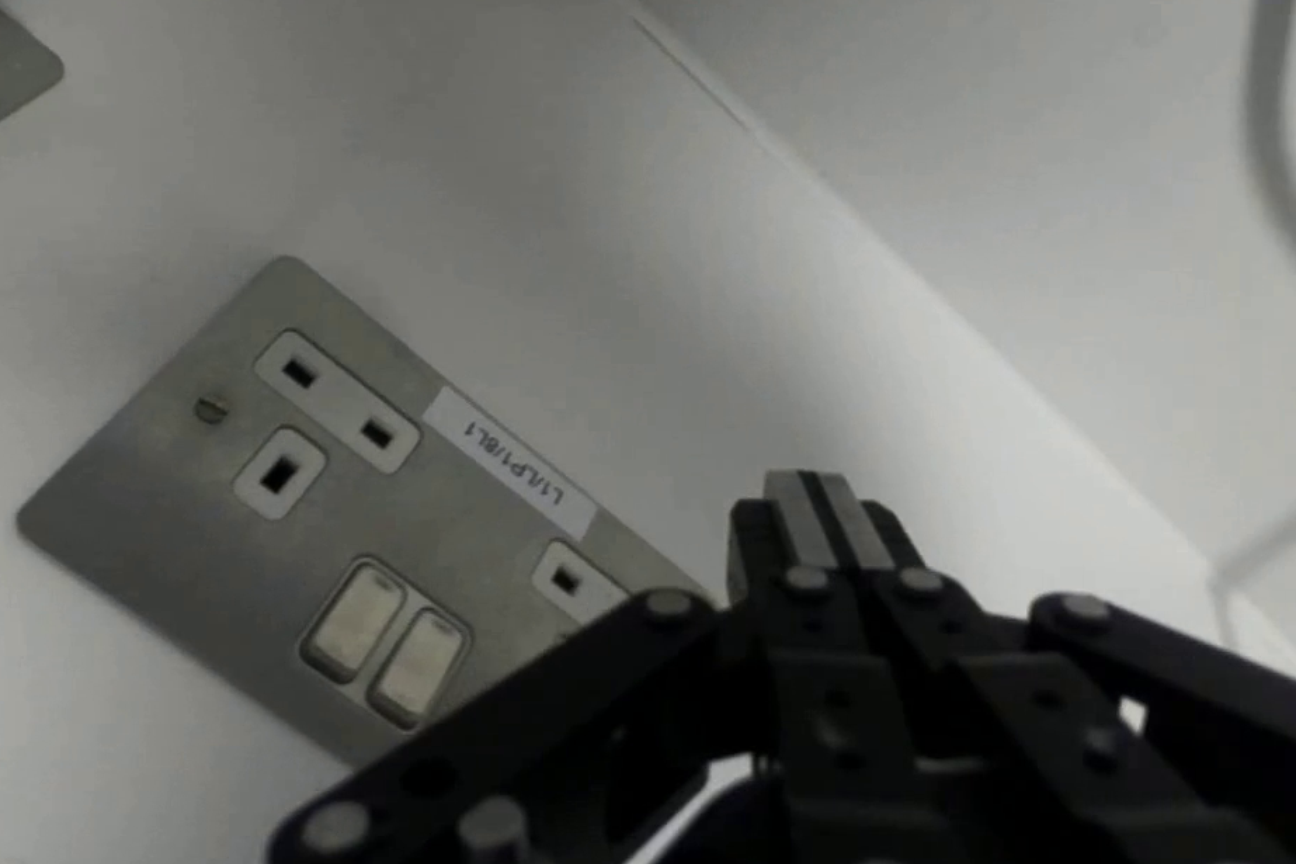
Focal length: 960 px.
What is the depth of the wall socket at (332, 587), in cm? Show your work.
Real size: about 8.5 cm
Opposite edges: (247, 693), (479, 407)
Size in the image = sqrt((479 - 247)^2 + (693 - 407)^2) = 368 px
Depth = focal length * real size / size in the image = 960 * 8.5 / 368 = 22.2 cm
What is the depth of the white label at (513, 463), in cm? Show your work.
Real size: about 5.1 cm
Opposite edges: (434, 402), (590, 524)
Size in the image = sqrt((590 - 434)^2 + (524 - 402)^2) = 198 px
Depth = focal length * real size / size in the image = 960 * 5.1 / 198 = 24.7 cm
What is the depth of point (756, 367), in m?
0.301
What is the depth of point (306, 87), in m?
0.249
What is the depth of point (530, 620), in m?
0.231
